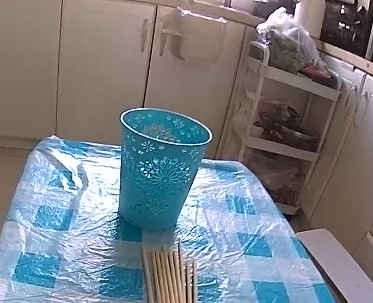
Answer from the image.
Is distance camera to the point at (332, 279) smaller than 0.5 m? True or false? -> False
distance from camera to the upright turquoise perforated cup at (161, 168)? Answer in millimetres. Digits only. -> 457
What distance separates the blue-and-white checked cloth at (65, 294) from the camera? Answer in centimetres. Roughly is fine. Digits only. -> 36
